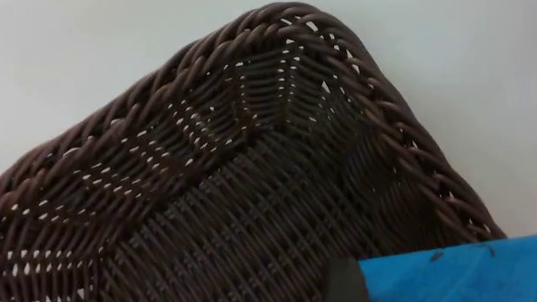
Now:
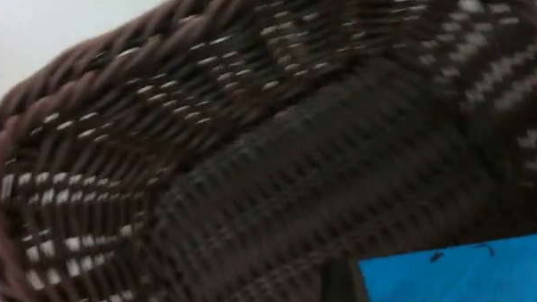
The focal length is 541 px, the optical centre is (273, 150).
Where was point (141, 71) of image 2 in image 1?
[81, 164]
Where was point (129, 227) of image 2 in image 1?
[83, 290]
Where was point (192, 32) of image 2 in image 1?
[118, 131]
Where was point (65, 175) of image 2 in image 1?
[26, 251]
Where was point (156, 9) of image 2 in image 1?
[90, 116]
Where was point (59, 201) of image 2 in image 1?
[24, 273]
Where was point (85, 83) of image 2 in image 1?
[39, 178]
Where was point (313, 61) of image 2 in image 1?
[221, 139]
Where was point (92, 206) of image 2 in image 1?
[51, 274]
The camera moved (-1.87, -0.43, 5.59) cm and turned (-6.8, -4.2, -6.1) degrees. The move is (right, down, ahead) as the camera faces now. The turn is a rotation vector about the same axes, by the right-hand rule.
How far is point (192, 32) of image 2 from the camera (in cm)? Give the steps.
Match in image 1: (118, 131)
Lens distortion: small
Corrected for the turn = (118, 131) rotated by (6.8, 4.2, 6.1) degrees = (165, 53)
Shift in x = 165 - 192 = -27 px
Pixels from centre = 165 - 273 = -108 px
Depth = (focal length * move right - pixels from centre * move ahead) / shift = (541 * (-1.87) - (-108) * 5.59) / (-27) = (-1011.67 - (-603.72)) / (-27) = -407.95 / (-27) = 15.1 cm
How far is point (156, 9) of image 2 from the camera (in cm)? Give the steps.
Match in image 1: (90, 116)
Lens distortion: small
Corrected for the turn = (90, 116) rotated by (6.8, 4.2, 6.1) degrees = (139, 35)
Shift in y = 35 - 9 = 26 px
Pixels from centre = 35 - 150 = -115 px
Depth = (focal length * move down - pixels from centre * move ahead) / shift = (541 * (-0.43) - (-115) * 5.59) / 26 = (-232.63 - (-642.85)) / 26 = 410.22 / 26 = 15.8 cm
